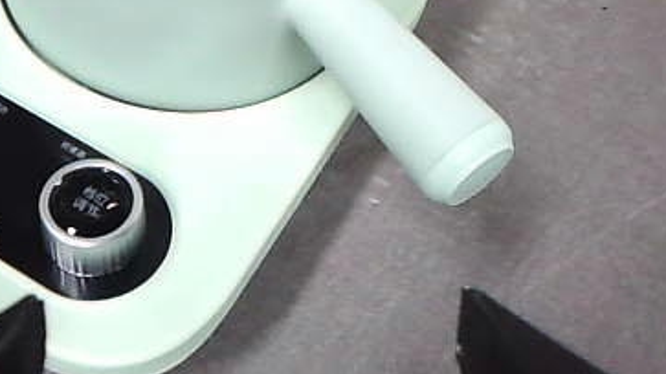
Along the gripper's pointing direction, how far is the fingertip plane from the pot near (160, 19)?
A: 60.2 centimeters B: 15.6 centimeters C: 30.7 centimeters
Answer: B
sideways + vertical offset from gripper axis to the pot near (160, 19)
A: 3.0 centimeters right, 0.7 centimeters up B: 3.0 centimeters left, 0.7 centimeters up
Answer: B
